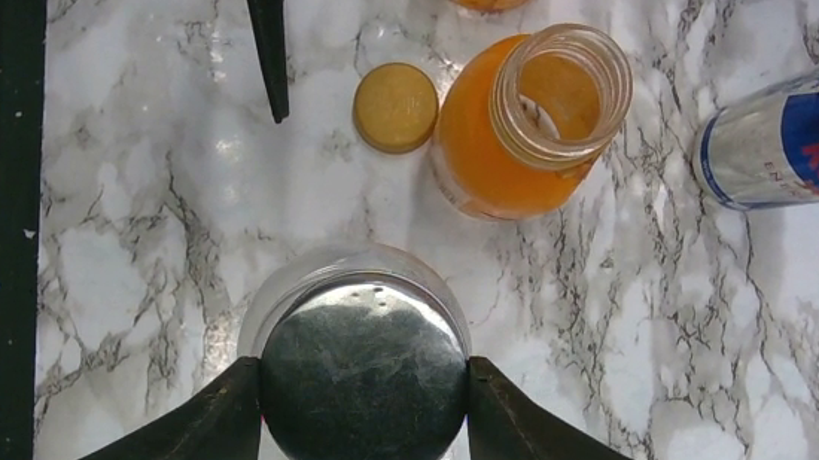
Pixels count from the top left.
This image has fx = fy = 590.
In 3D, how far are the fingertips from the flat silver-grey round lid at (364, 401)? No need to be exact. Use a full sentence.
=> From the end effector fingertips to the flat silver-grey round lid at (364, 401) it is 11 millimetres.
